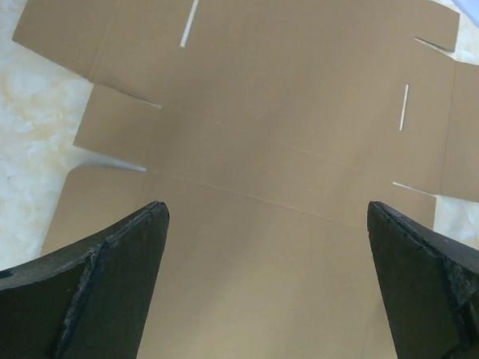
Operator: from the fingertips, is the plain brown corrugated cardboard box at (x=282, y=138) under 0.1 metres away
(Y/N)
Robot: N.
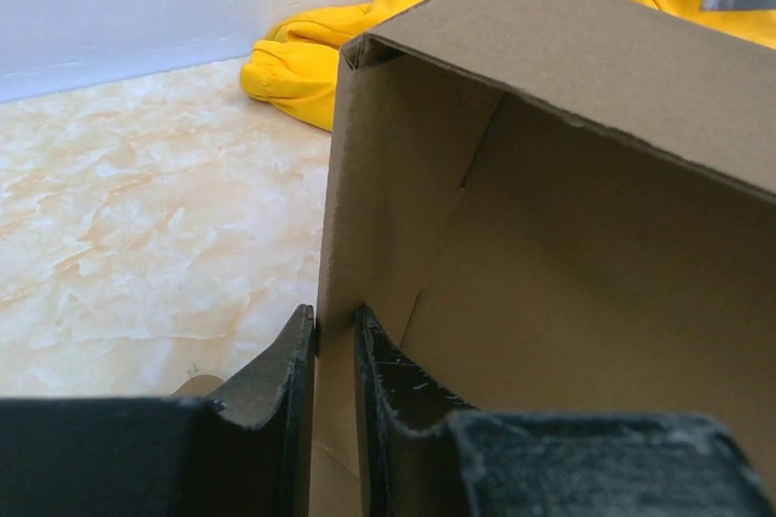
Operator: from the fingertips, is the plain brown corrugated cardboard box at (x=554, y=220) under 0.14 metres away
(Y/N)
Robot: Y.
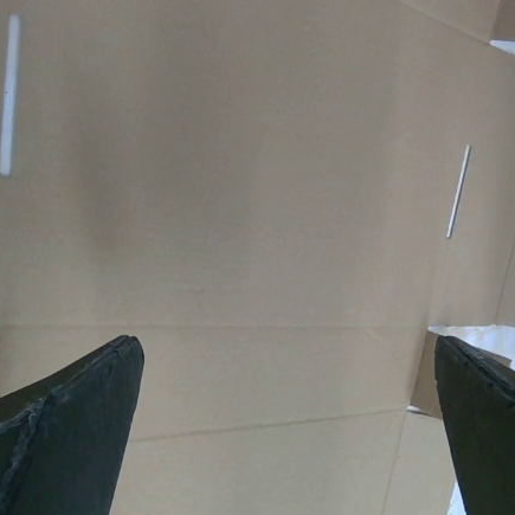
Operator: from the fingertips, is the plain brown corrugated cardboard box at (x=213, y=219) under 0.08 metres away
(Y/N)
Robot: N.
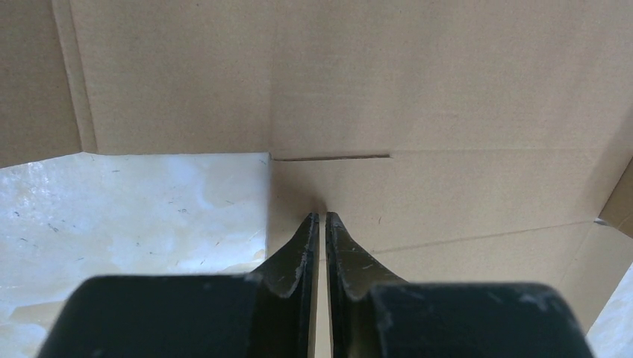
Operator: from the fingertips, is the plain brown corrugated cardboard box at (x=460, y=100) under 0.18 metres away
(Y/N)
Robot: Y.
